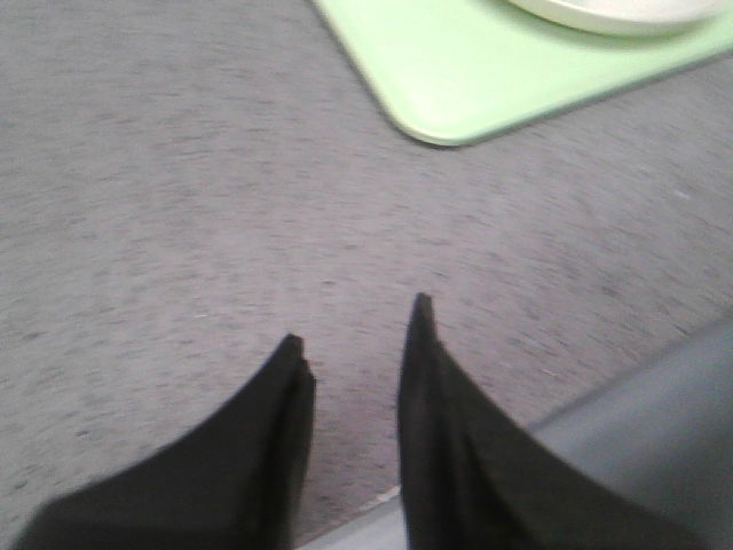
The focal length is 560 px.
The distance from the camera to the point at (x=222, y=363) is 25.7 centimeters.
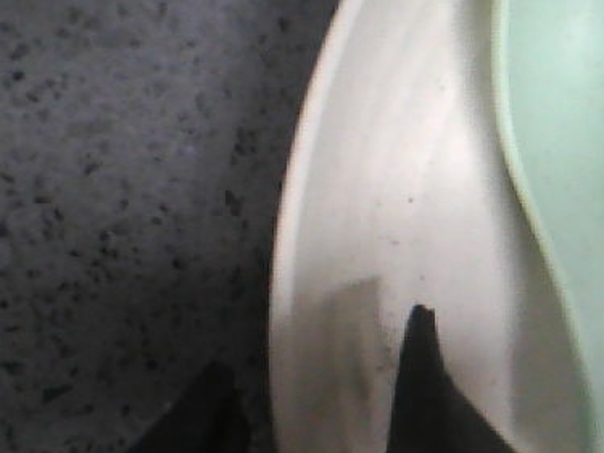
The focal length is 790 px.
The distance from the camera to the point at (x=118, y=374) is 13.2 centimeters.
